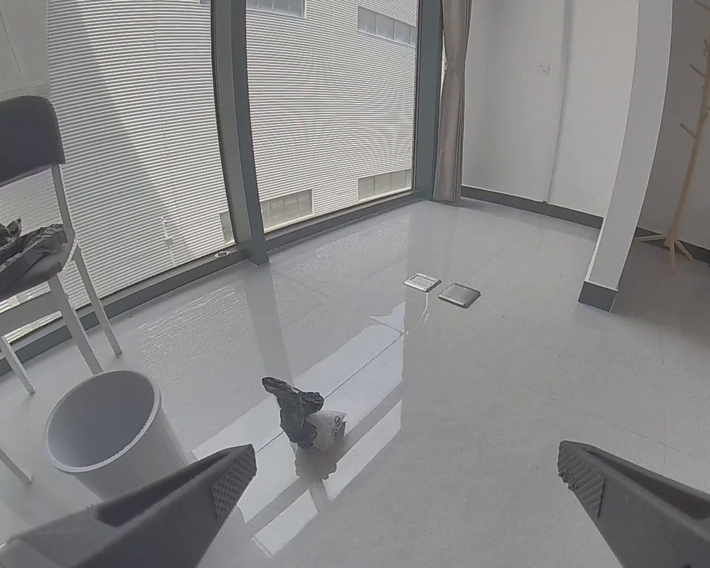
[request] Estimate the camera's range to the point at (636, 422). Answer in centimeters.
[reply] Around 56.7 centimeters.
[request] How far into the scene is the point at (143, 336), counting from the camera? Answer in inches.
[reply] Around 39.9 inches.
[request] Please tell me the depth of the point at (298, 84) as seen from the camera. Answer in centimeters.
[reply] Around 147.0 centimeters.
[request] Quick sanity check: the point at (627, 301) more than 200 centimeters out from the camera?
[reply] No.
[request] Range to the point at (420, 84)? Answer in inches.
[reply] Around 80.3 inches.
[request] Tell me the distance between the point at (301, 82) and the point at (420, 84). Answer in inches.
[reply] Around 39.8 inches.
